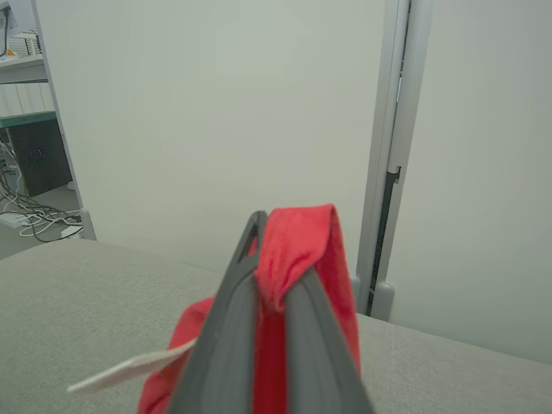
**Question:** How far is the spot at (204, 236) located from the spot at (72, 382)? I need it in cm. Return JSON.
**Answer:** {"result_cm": 53.4}

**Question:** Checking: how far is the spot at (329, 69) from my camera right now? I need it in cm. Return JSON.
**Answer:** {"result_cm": 50.2}

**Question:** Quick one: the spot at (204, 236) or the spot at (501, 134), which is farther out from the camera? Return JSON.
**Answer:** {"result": "spot at (204, 236)"}

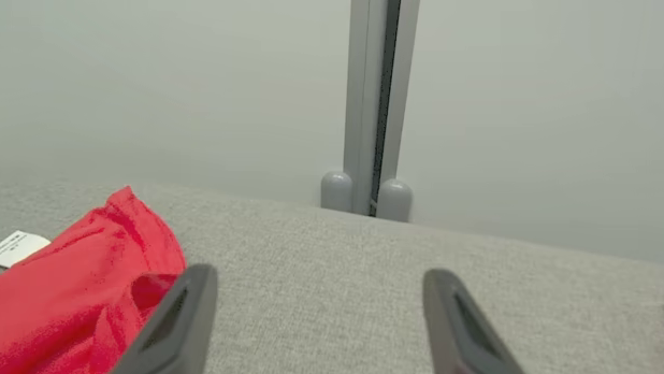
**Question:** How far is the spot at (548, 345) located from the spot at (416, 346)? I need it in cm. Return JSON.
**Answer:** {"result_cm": 6.1}

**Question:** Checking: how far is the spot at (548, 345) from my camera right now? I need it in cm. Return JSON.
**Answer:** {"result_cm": 23.1}

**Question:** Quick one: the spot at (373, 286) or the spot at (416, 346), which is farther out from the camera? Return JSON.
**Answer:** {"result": "spot at (373, 286)"}

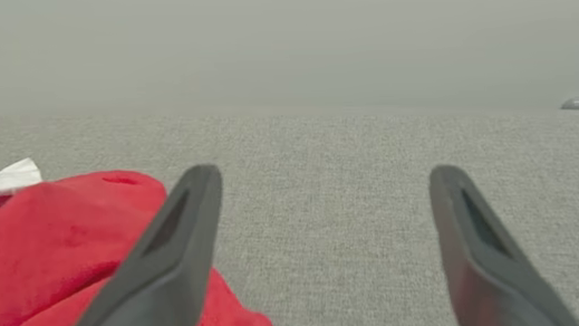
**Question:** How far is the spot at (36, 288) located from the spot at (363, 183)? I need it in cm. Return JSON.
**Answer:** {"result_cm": 17.2}

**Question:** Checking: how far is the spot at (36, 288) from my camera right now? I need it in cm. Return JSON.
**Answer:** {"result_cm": 19.7}

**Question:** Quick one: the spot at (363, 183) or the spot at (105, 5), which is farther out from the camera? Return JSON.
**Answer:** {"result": "spot at (105, 5)"}

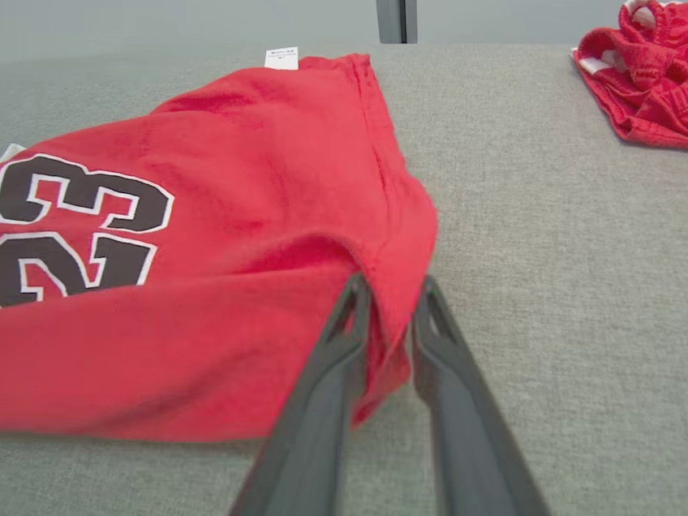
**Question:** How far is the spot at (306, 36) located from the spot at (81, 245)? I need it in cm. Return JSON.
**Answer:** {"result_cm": 59.3}

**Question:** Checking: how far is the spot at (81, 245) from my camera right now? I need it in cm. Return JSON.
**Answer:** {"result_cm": 19.8}

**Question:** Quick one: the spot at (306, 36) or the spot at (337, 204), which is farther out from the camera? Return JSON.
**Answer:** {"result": "spot at (306, 36)"}

